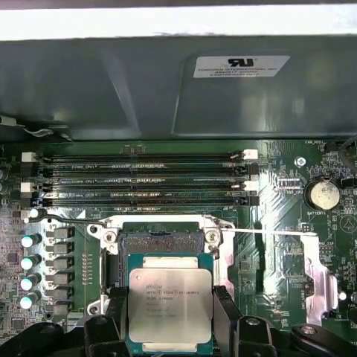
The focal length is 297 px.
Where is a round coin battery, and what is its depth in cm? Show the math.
Position in the image: (323, 195)
Opposite edges: (322, 177), (322, 210)
Apparent span = 210 - 177 = 33 px
Actual span: about 2.2 cm
Distance from the camera = focal length * actual span / apparent span = 297 * 2.2 / 33 = 19.8 cm
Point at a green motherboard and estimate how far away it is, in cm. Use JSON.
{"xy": [281, 260], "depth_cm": 20.4}
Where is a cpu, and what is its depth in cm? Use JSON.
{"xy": [169, 306], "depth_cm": 14.9}
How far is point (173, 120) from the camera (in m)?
0.170
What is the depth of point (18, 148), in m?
0.214
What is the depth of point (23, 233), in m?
0.209
